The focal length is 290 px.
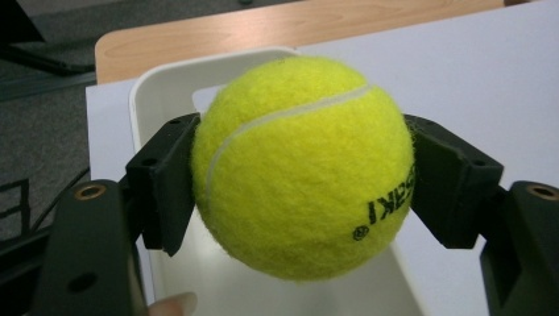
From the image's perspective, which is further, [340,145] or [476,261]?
[476,261]

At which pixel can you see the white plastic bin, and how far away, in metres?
(141, 99), 0.150 metres

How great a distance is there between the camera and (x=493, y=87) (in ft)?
0.96

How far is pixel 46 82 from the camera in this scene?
109.8cm

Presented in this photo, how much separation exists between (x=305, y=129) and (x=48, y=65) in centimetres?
135.3

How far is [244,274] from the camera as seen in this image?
0.19 metres

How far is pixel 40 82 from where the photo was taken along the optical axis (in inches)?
43.11

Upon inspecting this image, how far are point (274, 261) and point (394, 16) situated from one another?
393 millimetres

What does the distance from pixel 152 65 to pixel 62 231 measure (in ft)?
0.95

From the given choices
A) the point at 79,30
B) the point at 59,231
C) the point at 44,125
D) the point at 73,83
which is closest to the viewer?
the point at 59,231

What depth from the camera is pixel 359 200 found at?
0.07m

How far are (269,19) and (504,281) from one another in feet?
1.16

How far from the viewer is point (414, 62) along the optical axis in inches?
11.89

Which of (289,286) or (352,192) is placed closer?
(352,192)

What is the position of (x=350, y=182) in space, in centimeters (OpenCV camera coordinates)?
(1.8, 0.6, 7.1)

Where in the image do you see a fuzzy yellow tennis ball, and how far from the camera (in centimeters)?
(301,163), 7.0 centimeters

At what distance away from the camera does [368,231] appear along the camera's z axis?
0.246ft

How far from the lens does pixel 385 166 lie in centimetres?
7.5

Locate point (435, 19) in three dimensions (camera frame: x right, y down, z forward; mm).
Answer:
(209, -184, 375)
